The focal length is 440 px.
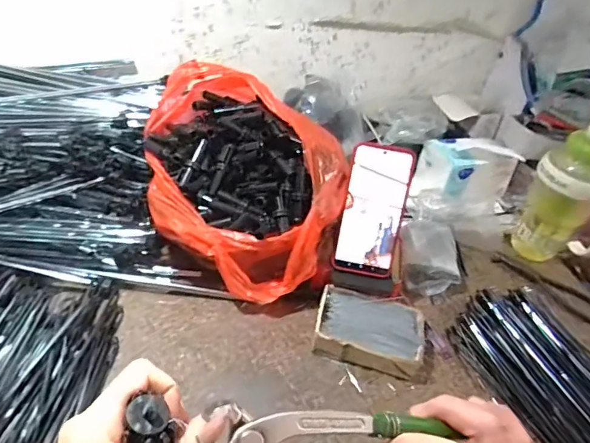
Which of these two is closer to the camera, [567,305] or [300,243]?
[300,243]

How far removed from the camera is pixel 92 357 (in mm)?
485

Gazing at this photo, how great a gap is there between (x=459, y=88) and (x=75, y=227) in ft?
2.61

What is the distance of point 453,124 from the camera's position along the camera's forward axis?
0.88 m

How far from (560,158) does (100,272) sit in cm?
65.4

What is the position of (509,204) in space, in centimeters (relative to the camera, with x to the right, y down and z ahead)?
(39.5, -3.2, 82.2)

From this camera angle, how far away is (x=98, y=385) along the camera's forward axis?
47.0cm

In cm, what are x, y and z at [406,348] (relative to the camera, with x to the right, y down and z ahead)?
(13.4, 15.3, 53.6)

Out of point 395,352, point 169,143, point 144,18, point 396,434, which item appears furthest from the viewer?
point 144,18

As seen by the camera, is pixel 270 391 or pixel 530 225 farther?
pixel 530 225

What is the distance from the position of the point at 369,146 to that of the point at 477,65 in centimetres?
52.5

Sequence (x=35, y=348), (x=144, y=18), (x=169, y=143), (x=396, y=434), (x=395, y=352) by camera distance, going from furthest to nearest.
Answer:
1. (x=144, y=18)
2. (x=169, y=143)
3. (x=395, y=352)
4. (x=35, y=348)
5. (x=396, y=434)

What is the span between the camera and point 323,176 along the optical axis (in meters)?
0.58

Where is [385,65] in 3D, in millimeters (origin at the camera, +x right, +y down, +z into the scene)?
(180, -311, 886)

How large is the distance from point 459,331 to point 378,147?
0.27 metres

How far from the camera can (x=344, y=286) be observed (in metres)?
0.58

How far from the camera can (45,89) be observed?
0.68 m

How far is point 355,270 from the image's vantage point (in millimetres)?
575

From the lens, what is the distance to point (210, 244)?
1.757 feet

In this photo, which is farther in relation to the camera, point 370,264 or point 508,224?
point 508,224

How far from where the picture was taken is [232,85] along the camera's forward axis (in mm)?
613

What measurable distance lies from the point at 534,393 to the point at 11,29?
91.5 cm

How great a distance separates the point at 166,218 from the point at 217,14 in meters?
0.41
